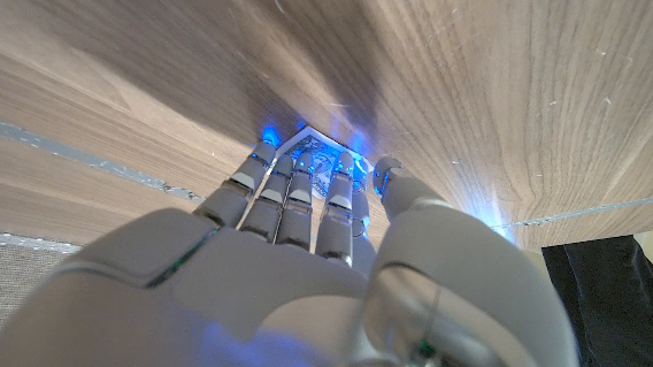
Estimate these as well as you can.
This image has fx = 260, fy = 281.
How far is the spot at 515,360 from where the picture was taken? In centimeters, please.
5.2
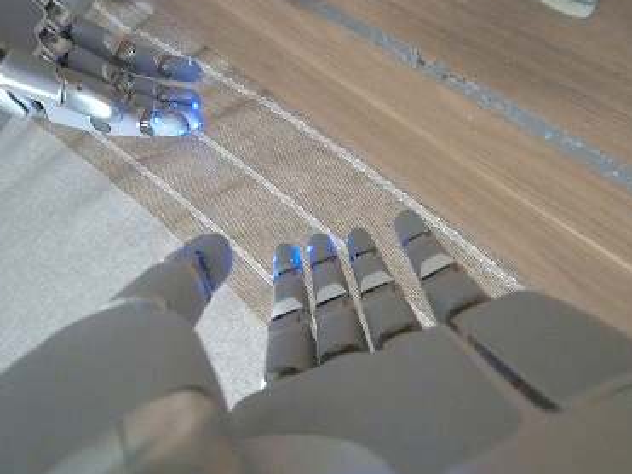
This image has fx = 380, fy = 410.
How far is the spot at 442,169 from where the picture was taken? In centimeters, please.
41.6
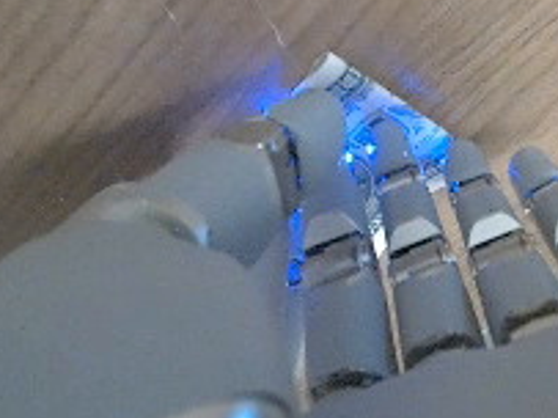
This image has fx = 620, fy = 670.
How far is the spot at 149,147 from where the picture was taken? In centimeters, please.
19.5
